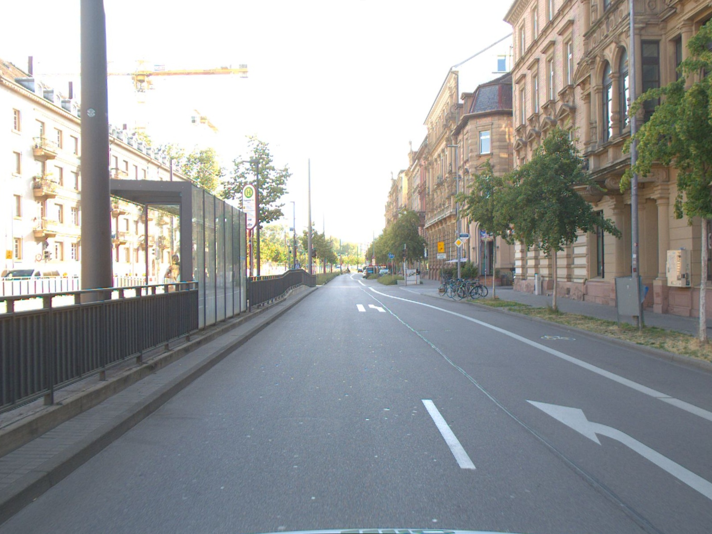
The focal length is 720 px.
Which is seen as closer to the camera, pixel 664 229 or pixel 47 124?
pixel 664 229

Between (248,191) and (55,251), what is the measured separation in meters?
45.9

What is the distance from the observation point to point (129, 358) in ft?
28.7

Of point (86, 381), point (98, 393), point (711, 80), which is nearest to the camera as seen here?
point (98, 393)

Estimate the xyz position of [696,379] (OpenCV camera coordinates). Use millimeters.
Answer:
(5102, 1613, 10760)

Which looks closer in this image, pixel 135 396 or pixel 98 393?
pixel 98 393

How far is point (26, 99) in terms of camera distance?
5724cm

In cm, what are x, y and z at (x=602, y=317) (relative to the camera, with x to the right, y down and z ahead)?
(728, 144, 2116)

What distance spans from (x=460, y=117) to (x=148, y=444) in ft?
201

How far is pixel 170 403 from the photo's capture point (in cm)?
816

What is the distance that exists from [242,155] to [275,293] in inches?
199

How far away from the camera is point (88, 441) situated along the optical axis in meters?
5.90

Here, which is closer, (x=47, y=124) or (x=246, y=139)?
(x=246, y=139)

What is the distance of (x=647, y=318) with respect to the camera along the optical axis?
66.5ft

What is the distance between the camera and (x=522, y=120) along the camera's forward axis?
1655 inches

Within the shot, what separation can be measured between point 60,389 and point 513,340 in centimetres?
1144

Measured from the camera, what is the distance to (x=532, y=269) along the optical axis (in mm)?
39715

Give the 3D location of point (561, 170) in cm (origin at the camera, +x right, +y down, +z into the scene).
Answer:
(679, -305, 2369)

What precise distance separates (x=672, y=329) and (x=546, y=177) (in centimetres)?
742

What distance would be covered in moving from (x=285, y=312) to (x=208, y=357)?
1268 cm

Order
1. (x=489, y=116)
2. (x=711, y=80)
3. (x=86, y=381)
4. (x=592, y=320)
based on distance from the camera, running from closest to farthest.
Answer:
(x=86, y=381) → (x=711, y=80) → (x=592, y=320) → (x=489, y=116)

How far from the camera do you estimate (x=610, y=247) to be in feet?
88.8

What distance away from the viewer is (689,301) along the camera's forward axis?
20.5 metres
